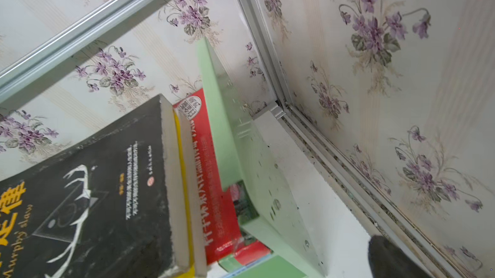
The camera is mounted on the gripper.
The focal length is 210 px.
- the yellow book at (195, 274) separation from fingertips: 6.3 centimetres
